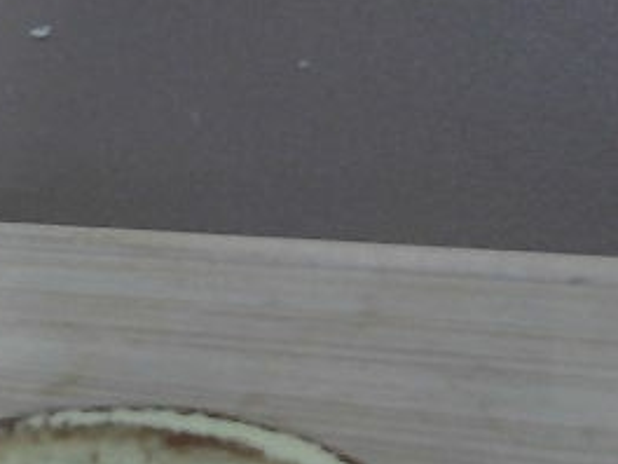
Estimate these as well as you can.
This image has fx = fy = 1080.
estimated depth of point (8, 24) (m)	0.204
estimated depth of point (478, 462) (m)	0.167
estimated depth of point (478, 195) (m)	0.186
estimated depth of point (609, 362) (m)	0.165
